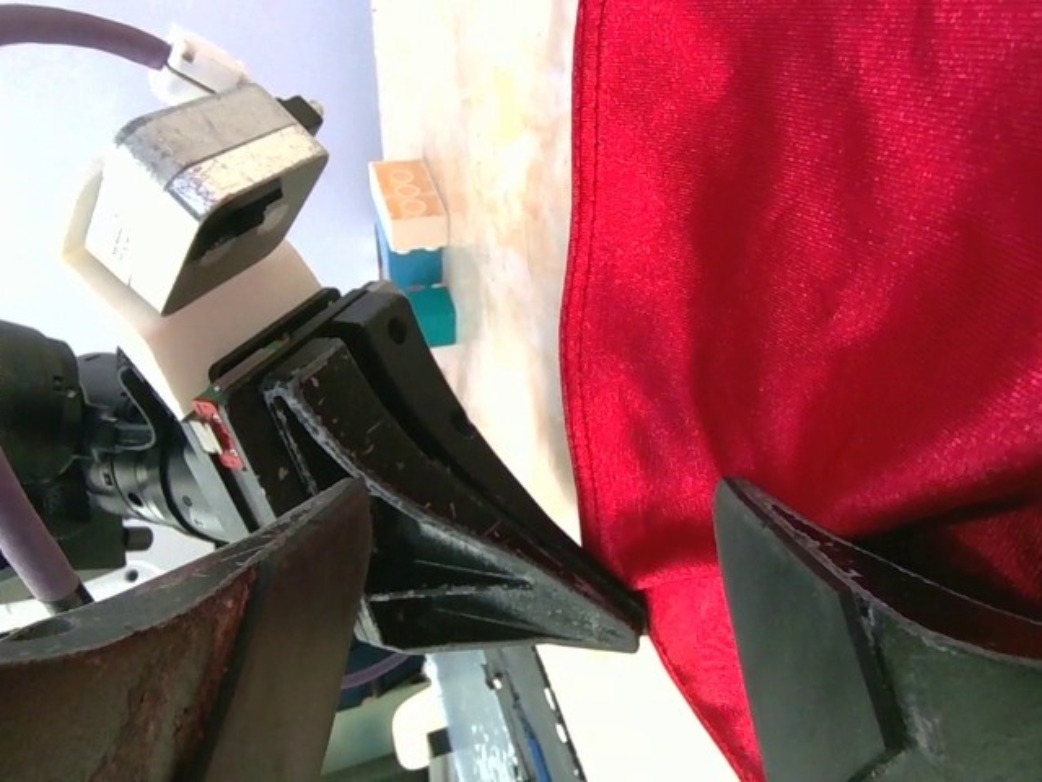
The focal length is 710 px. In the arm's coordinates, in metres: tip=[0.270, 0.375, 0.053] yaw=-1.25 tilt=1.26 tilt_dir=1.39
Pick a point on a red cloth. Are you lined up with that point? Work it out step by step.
Red cloth: pixel (909, 308)
Spot straight below the gripper: (699, 464)
Offset right in the image ≈ 0.050 m
Offset up in the image ≈ 0.050 m
Image right, in the arm's axes = (cos(yaw), sin(yaw)) = (cos(-1.25), sin(-1.25)) = (0.315, -0.949)
Image up, in the arm's axes = (-sin(yaw), cos(yaw)) = (0.949, 0.315)
Move = offset right × image right + offset up × image up = 0.050 × (0.315, -0.949) + 0.050 × (0.949, 0.315) = (0.063, -0.032) m
Goal = tip + move = (0.270, 0.375) + (0.063, -0.032) = (0.333, 0.343) m
Length of the move = √(0.063² + (-0.032)²) = 0.071 m
Lined up (within 0.02 m)? 0.071 ≥ 0.02, so no
